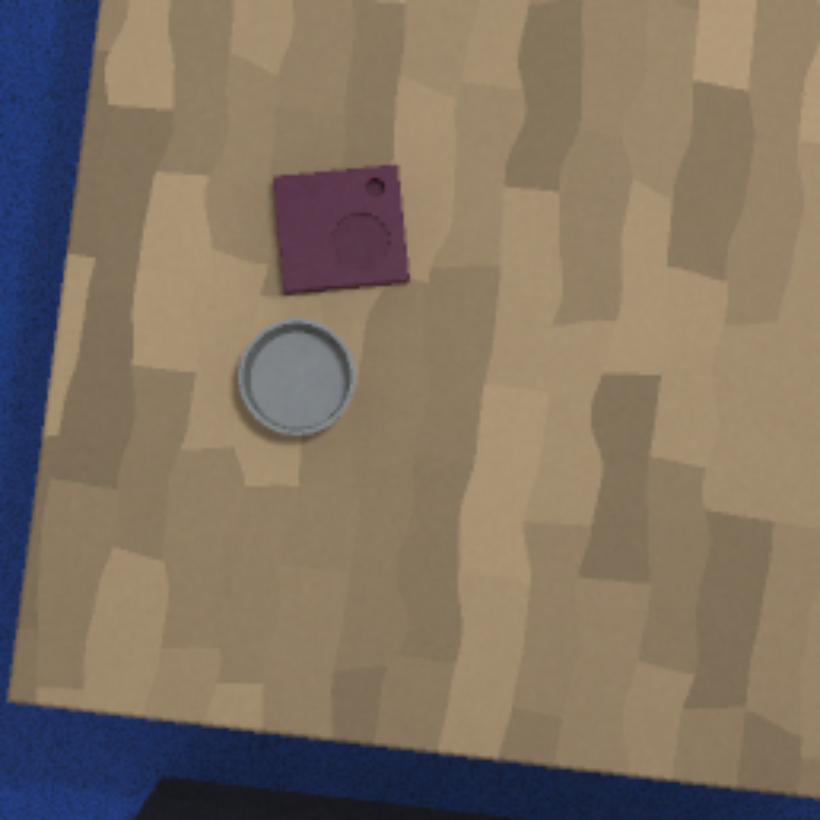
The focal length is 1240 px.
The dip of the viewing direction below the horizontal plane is 85 deg.
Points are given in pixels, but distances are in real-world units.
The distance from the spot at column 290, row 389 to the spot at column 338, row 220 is 9.7 centimeters.
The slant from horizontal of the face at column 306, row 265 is 0 deg.
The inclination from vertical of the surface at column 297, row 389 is 90 deg.
